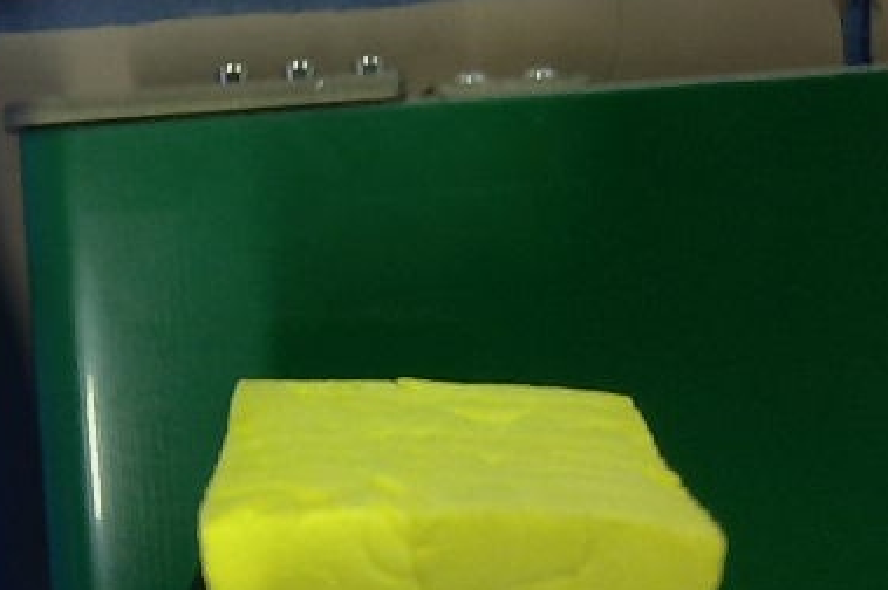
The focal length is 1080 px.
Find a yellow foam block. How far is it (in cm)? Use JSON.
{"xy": [448, 563], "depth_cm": 12.0}
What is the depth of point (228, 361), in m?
0.217
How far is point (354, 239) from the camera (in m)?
0.218
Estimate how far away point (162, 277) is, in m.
0.217
